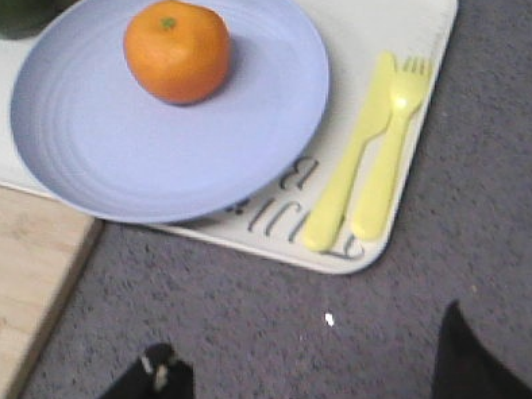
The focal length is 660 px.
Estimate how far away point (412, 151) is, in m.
0.456
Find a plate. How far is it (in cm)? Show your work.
Position in the image: (127, 157)
Edge pixels: (16, 149), (321, 42)
Span in the image = sqrt((321 - 16)^2 + (149 - 42)^2) = 323 px
Real span ≈ 23.3 cm
Depth = focal length * real span / span in the image = 660 * 23.3 / 323 = 47.6 cm
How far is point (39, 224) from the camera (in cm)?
44.7
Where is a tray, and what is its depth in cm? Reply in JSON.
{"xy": [367, 8], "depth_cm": 52.8}
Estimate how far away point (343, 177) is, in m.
0.454
